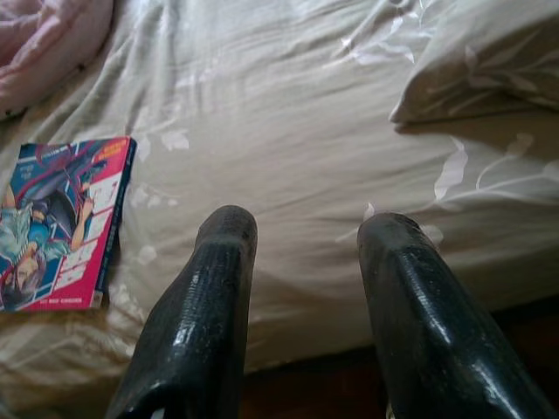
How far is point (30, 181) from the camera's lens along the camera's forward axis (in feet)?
1.443

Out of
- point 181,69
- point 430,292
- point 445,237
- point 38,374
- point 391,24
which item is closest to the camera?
point 430,292

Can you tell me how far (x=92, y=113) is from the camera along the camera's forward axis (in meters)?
0.486

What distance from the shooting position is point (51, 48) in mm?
501

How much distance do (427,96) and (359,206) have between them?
13.0 cm

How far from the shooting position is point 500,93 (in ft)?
1.097

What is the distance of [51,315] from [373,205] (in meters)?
0.353

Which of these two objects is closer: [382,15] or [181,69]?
[382,15]

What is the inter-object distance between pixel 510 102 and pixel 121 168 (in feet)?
1.398

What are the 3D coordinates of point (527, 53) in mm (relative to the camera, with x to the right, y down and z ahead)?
(204, -126, 287)

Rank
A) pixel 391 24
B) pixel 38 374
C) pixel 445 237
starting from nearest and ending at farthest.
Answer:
pixel 445 237
pixel 38 374
pixel 391 24

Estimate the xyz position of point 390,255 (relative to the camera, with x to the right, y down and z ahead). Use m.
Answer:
(0.023, 0.010, 0.074)

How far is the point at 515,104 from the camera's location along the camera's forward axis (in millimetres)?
335

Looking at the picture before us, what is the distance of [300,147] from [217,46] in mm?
221

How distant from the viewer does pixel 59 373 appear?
362 millimetres

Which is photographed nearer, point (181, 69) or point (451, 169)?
point (451, 169)

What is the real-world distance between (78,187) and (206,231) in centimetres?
41.0

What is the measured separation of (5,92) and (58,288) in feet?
1.026

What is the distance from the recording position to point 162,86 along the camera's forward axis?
47.9 centimetres

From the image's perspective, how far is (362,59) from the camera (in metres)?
0.422

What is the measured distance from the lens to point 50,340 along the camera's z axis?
0.365m

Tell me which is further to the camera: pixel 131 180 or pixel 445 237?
pixel 131 180

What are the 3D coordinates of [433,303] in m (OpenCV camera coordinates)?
(0.026, 0.017, 0.060)
